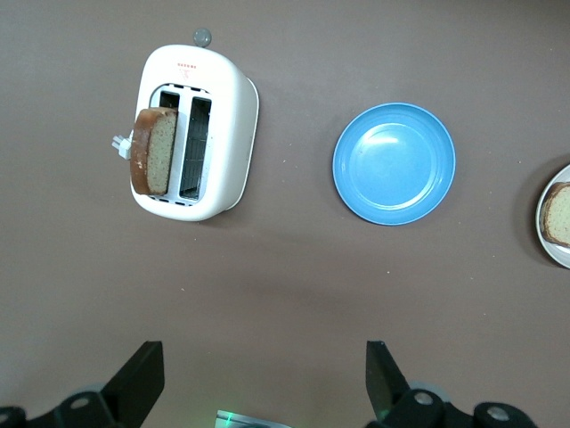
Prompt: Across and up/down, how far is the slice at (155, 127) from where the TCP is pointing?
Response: Left 13.8 centimeters; up 14.4 centimeters.

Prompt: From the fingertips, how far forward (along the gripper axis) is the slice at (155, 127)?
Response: 23.3 centimeters.

